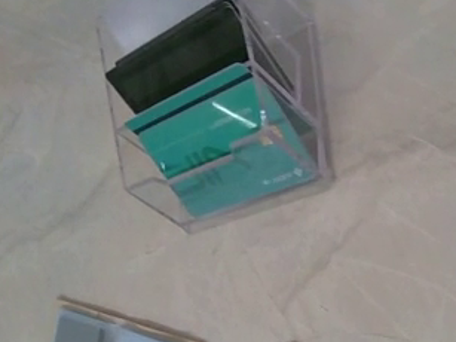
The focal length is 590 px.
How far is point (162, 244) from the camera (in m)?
0.358
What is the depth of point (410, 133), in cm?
26.8
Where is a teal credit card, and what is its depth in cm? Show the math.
Location: (223, 140)
Edges: (195, 85), (255, 198)
Apparent span = sqrt((255 - 195)^2 + (198 - 85)^2) = 128 px
Actual span ≈ 6.4 cm
Depth = focal length * actual span / apparent span = 590 * 6.4 / 128 = 29.5 cm
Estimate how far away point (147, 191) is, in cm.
36.9
